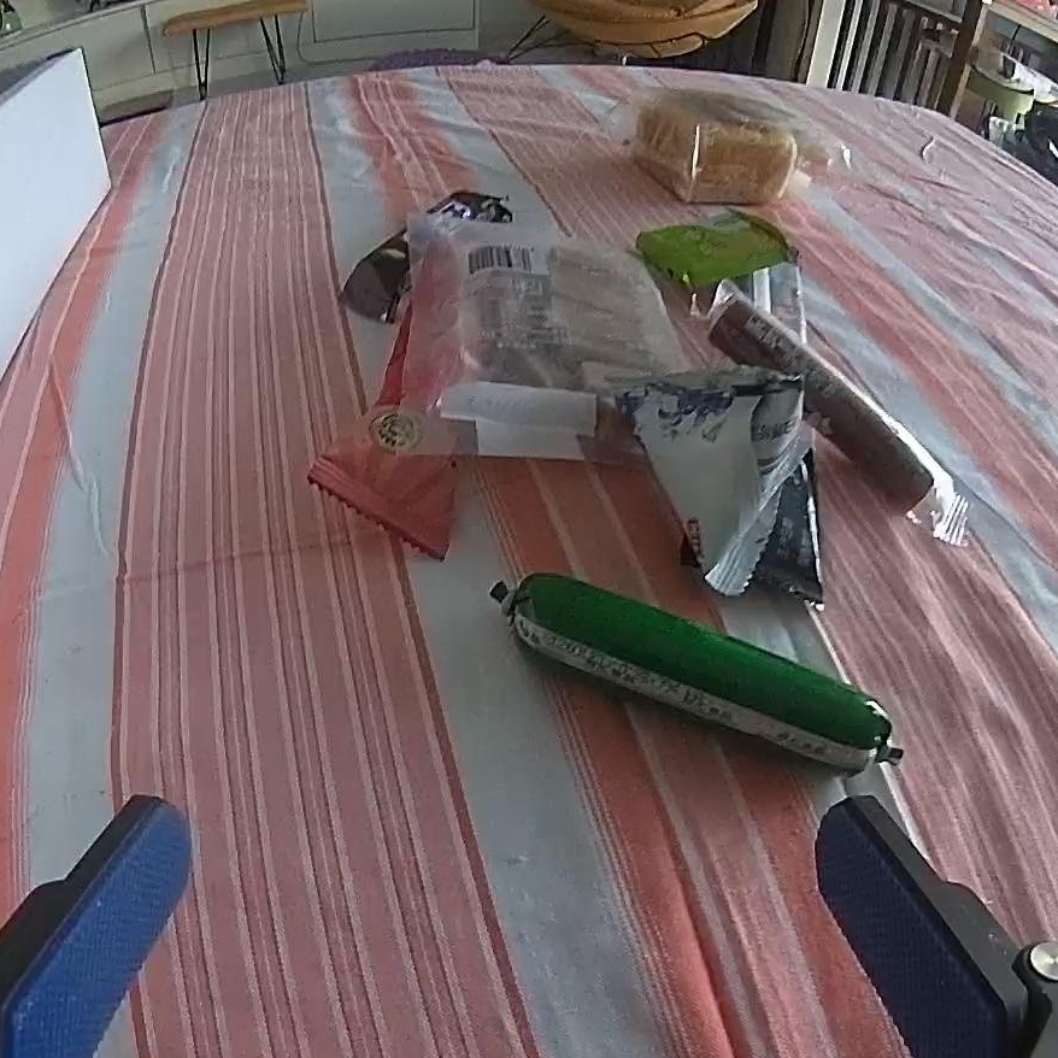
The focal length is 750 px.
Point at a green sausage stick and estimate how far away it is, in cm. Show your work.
Pixel: (698, 670)
Endpoints: (680, 712), (712, 630)
Apparent size = sqrt((712 - 680)^2 + (712 - 630)^2) = 88 px
Physical size: about 2.1 cm
Depth = focal length * physical size / apparent size = 750 * 2.1 / 88 = 17.9 cm
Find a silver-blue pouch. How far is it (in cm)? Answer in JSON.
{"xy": [729, 469], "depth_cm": 17.8}
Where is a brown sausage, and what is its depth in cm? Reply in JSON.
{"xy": [824, 398], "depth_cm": 22.7}
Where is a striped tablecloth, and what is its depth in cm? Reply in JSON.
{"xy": [307, 844], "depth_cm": 15.8}
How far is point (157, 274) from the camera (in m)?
0.301
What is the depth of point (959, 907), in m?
0.073
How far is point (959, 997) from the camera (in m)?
0.062
